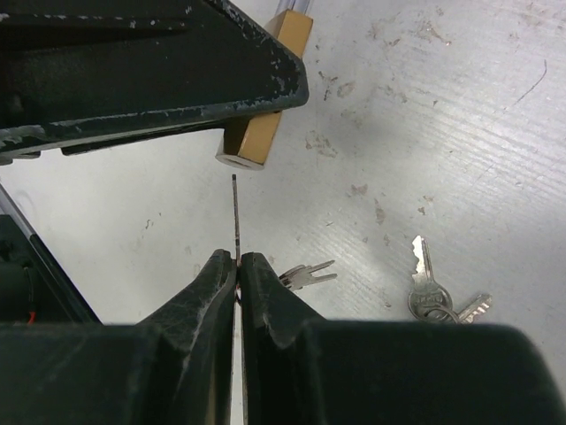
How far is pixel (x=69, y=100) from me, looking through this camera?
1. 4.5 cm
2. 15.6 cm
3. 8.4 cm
3.

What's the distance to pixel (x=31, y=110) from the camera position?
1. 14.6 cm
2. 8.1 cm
2.

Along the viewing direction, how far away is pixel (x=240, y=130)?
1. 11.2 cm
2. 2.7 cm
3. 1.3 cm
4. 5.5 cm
1.

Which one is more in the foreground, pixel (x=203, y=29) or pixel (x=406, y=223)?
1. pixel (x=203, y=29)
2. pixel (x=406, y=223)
1.

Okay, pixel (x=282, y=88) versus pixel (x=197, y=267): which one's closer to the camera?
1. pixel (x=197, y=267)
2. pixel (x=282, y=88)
2.

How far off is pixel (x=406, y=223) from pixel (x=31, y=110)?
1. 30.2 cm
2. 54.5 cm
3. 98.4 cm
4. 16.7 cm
4.

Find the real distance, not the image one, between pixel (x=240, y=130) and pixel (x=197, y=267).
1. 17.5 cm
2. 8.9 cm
1.

